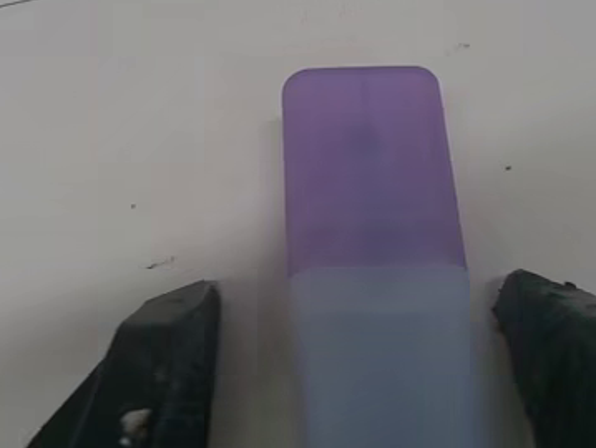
* **estimated 3D distance, the point at (163, 231) to the point at (120, 355) (millimetres):** 42
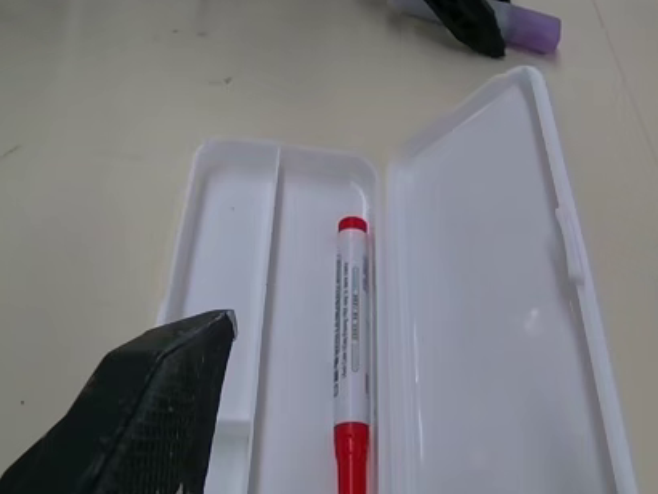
* **estimated 3D distance, the point at (297, 159) to the point at (90, 166) (millimetres):** 98
